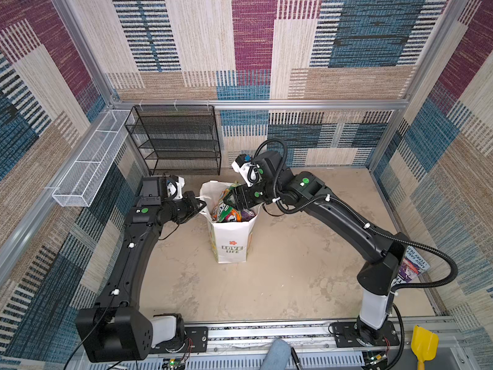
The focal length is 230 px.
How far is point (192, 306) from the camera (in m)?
0.81
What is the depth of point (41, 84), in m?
0.64
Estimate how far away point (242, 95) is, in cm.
96.6
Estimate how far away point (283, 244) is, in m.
0.96
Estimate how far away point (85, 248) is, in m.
0.80
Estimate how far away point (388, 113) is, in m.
1.05
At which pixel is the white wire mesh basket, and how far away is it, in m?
(79, 187), 0.713 m
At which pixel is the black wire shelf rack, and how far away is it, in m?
(172, 140), 1.129 m
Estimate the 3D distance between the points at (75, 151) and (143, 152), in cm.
43.4
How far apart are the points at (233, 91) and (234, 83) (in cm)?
3.4
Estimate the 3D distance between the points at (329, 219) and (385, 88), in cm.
76.3
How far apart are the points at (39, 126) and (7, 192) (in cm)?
19.9
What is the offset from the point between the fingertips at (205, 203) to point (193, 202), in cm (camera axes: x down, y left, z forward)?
-0.9, 1.5, -10.2
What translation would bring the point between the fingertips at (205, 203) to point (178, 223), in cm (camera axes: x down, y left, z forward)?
5.6, 7.1, -6.6
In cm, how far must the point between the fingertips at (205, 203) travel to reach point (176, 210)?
14.5
